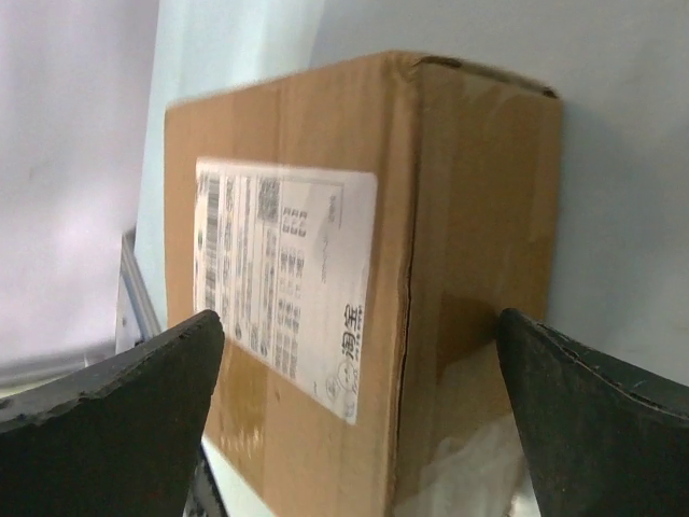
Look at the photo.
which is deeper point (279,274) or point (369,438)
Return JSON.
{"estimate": "point (279,274)"}

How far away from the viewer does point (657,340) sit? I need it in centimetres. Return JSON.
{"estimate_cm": 14.0}

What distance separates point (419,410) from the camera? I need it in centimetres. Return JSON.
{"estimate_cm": 12.7}

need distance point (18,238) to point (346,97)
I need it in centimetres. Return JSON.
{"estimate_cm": 74.5}

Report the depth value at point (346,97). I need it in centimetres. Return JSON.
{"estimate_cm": 12.9}

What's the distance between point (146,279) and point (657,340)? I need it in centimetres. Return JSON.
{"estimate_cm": 66.6}

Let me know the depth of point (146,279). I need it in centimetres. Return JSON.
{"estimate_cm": 68.3}

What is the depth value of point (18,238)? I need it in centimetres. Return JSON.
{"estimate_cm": 69.6}

